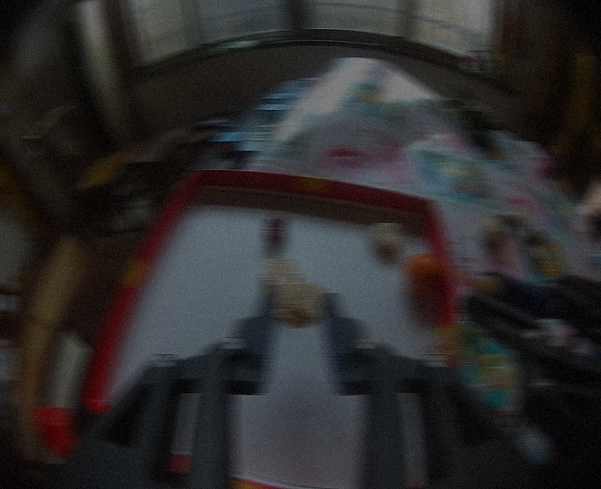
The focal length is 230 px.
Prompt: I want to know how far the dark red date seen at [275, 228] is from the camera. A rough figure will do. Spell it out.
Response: One hundred ninety-seven millimetres.

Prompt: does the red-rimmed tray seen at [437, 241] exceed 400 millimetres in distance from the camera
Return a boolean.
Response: False

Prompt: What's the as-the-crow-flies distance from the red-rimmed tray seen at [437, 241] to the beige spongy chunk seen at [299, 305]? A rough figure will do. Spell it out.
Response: One hundred fifty-one millimetres.

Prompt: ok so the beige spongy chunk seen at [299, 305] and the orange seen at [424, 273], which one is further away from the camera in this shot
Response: The orange.

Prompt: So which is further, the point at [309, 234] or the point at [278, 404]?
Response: The point at [309, 234].

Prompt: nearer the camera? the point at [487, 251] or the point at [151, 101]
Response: The point at [487, 251].

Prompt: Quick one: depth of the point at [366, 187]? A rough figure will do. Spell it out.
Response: Two hundred thirteen millimetres.

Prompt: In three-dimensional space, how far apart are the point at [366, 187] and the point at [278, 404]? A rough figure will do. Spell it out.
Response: Two hundred millimetres.

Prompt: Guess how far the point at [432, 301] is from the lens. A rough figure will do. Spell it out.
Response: One hundred seventy millimetres.

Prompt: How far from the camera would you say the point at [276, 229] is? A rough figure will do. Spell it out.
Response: One hundred ninety-seven millimetres.

